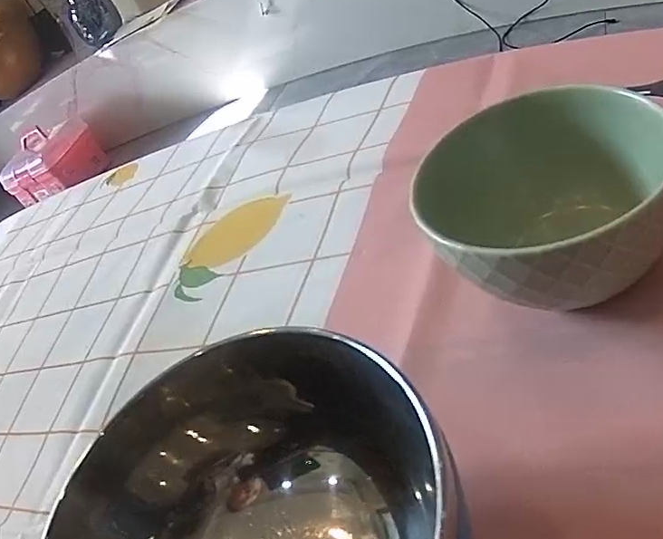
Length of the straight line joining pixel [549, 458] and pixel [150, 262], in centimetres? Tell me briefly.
Straight-line distance, pixel [549, 458] to pixel [150, 262]: 28.8 centimetres.
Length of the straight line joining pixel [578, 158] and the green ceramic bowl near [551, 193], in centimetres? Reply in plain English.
Straight-line distance, pixel [578, 158] to the green ceramic bowl near [551, 193]: 1.8 centimetres.
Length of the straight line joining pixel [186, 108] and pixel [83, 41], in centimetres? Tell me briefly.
Straight-line distance, pixel [186, 108] to pixel [83, 41]: 42.5 centimetres.
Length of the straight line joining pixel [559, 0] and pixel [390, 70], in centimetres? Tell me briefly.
Straight-line distance, pixel [559, 0] to pixel [390, 70]: 38.2 centimetres.
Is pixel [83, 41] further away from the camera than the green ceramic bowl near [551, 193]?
yes
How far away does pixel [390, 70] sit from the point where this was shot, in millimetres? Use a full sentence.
The estimated depth of pixel [390, 70] from the camera is 1414 millimetres.
